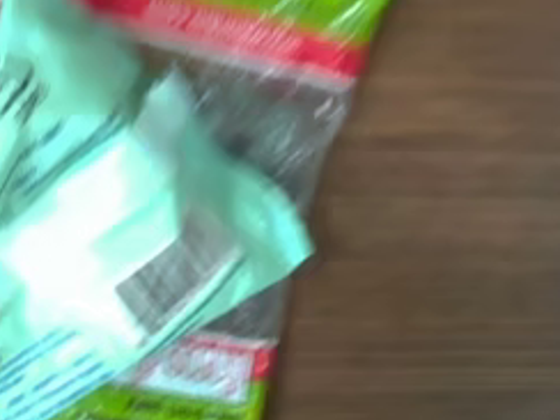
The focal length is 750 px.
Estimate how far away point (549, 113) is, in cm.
17.9
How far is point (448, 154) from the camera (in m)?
0.18
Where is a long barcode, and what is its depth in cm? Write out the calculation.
Position in the image: (154, 292)
Edge pixels: (134, 314), (220, 228)
Size in pixels = √((220 − 134)² + (314 − 228)²) = 122 px
Physical size ≈ 2.5 cm
Depth = focal length × physical size ÷ size in pixels = 750 × 2.5 ÷ 122 = 15.4 cm
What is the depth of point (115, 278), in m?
0.15
